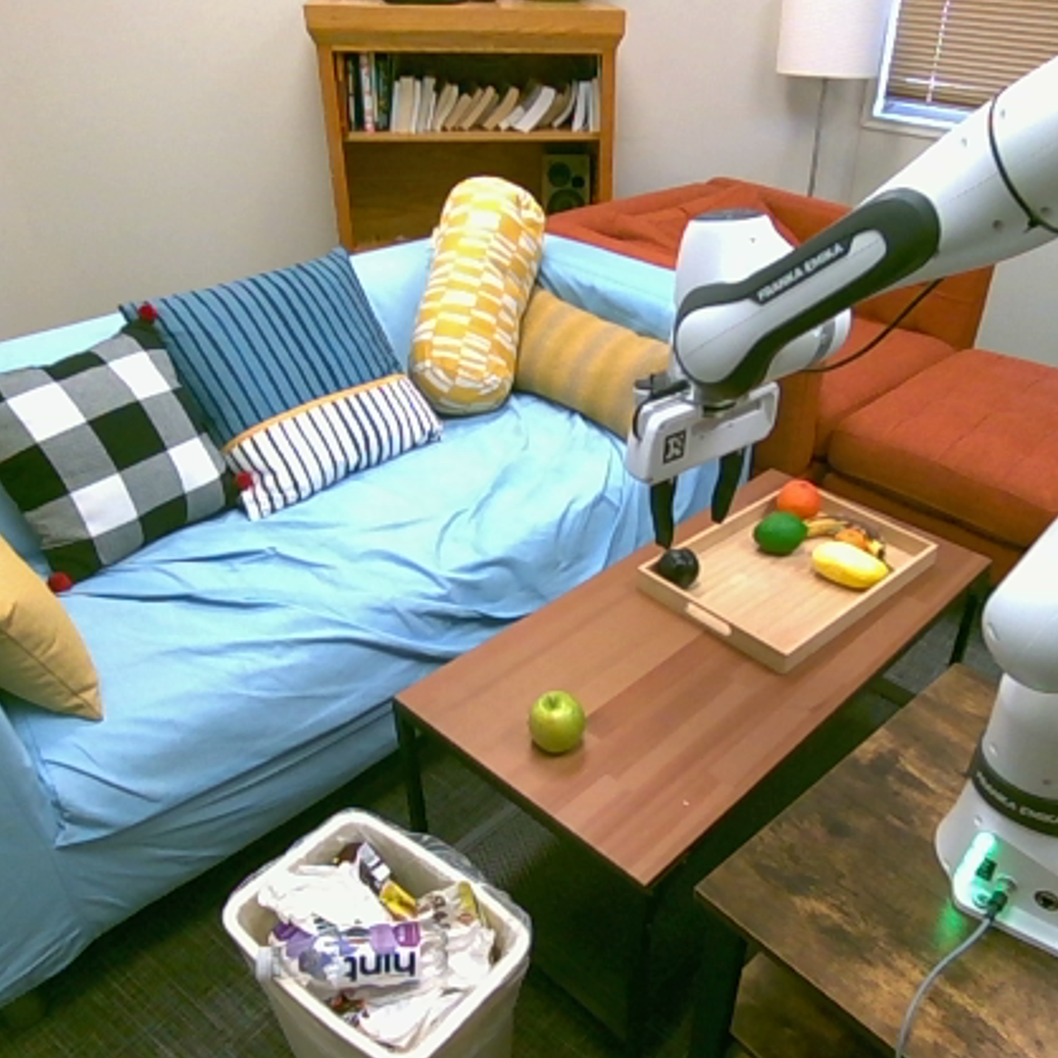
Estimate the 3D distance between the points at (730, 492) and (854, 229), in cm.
42.2
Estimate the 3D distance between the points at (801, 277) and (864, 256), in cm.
5.4
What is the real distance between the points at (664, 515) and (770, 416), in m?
0.17
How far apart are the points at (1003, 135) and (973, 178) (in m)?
0.03
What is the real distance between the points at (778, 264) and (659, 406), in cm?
23.0
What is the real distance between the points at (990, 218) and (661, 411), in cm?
36.3
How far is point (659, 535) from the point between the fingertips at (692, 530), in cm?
5.0
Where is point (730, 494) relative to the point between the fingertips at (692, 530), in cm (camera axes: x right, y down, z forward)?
4.3, -4.1, 0.1
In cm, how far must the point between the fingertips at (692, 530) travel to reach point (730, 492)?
6.1
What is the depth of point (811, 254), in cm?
78.9
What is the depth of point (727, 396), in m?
0.90
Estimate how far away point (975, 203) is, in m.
0.73
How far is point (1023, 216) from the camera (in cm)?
72.2
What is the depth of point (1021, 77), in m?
0.69
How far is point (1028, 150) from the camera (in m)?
0.69
